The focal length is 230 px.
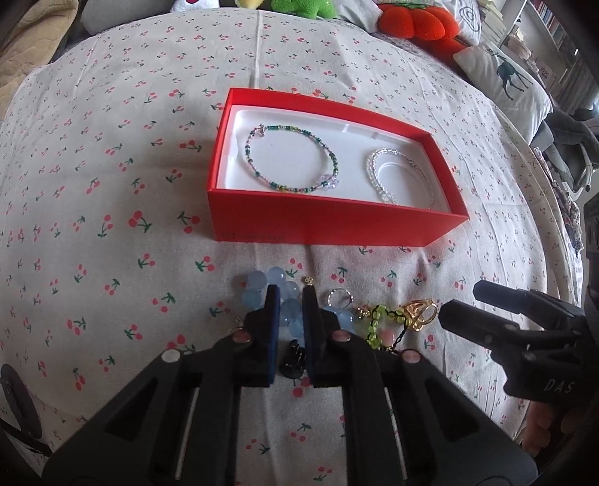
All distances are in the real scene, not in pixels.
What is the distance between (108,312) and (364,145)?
219 millimetres

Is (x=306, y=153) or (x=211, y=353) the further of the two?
(x=306, y=153)

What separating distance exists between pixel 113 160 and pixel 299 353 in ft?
0.675

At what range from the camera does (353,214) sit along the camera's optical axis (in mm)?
121

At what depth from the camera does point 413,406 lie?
46 mm

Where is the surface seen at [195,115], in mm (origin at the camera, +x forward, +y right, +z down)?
(179, -86, -110)

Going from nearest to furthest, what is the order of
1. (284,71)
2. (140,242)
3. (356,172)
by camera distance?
1. (140,242)
2. (356,172)
3. (284,71)

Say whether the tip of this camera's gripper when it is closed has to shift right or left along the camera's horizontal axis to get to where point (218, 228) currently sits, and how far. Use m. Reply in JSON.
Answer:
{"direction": "left", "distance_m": 0.041}

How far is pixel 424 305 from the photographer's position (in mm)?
148

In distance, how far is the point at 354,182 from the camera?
0.146 m

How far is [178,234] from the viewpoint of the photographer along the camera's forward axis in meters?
0.137

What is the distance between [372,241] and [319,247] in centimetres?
3.9

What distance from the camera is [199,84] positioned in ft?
0.645

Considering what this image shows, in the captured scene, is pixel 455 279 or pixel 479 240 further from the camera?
pixel 479 240

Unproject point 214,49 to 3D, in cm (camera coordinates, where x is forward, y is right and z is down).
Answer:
(22.7, -10.3, -25.5)

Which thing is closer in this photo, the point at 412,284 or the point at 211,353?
the point at 211,353

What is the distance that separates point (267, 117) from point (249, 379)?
15.6 cm

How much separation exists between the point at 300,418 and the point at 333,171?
159mm

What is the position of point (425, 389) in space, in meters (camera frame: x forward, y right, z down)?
(0.049, 0.041, 0.047)

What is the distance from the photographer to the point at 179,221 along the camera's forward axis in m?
0.140

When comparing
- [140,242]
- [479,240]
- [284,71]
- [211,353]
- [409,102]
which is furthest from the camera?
[409,102]

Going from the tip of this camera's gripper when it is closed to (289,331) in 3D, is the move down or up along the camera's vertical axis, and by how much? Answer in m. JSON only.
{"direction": "down", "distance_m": 0.022}

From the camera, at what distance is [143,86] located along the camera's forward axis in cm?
18.4

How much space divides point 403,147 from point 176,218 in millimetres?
190

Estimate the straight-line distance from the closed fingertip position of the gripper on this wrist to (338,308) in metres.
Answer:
0.038

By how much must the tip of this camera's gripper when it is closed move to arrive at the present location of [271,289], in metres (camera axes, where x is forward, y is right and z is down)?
(-0.018, -0.009, -0.007)

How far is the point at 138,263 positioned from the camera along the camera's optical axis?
0.404ft
